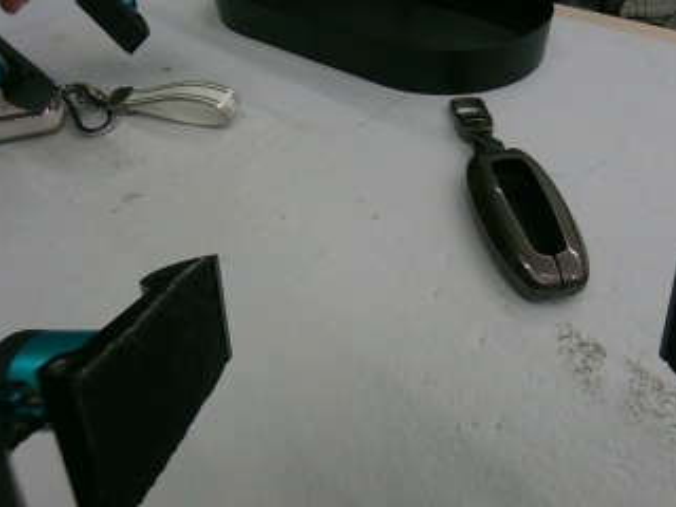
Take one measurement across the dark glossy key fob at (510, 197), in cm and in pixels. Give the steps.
Physical span ~ 3.7 cm
Opposite edges: (476, 215), (548, 179)
Apparent span = sqrt((548 - 476)**2 + (215 - 179)**2) = 80 px
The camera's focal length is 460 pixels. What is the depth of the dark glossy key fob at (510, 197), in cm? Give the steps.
Distance = focal length * physical span / apparent span = 460 * 3.7 / 80 = 21.3 cm
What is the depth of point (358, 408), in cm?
15.5
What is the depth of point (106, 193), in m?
0.24
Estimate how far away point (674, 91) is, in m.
0.29
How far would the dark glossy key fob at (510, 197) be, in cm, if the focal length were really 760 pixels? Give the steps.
Distance = focal length * physical span / apparent span = 760 * 3.7 / 80 = 35.1 cm
